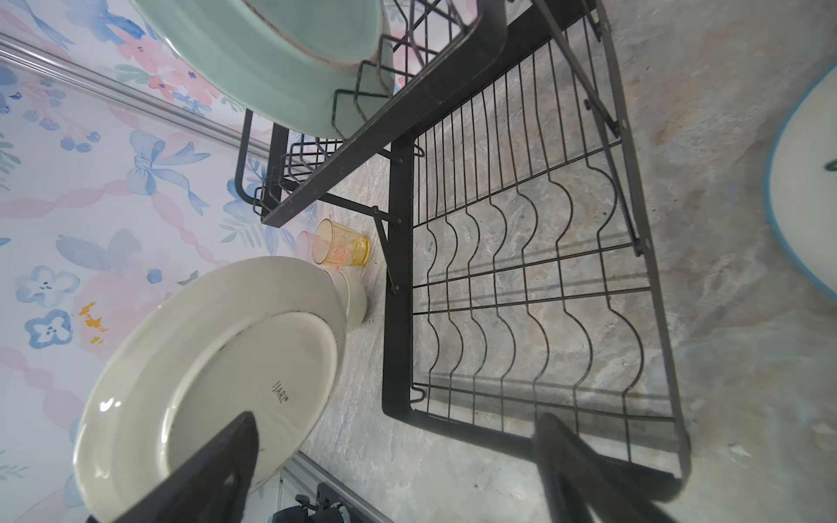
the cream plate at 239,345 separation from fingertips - 13.9 cm
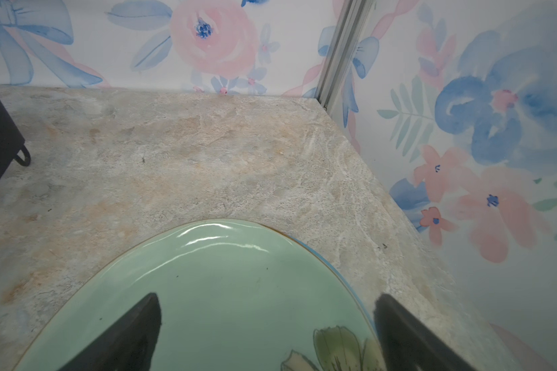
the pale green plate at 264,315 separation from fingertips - 8.1 cm
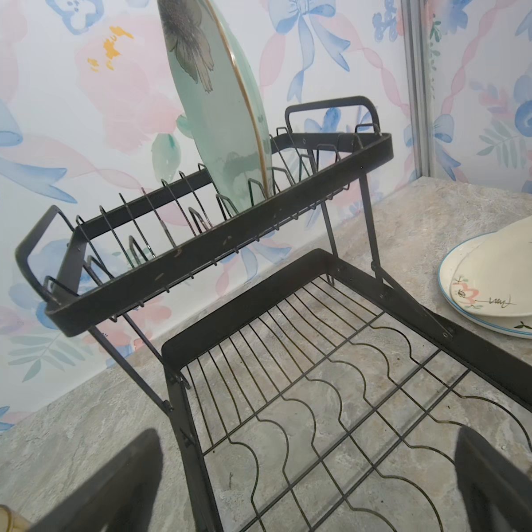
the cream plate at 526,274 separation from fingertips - 39.6 cm
